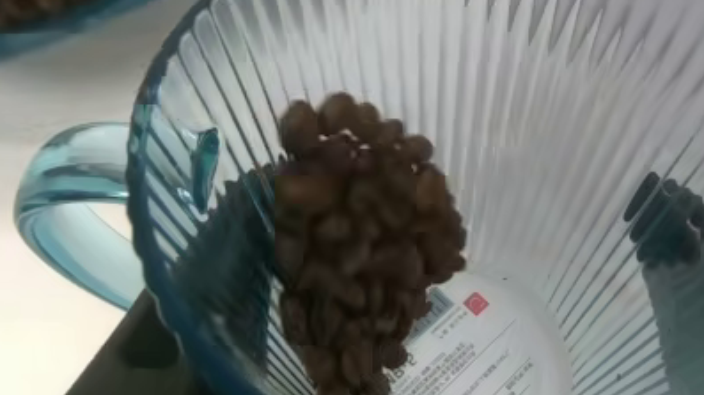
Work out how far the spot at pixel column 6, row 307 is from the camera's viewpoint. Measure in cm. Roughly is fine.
26
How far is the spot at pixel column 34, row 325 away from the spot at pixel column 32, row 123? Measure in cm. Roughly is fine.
9
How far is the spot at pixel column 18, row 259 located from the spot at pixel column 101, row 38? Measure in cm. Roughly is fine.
11
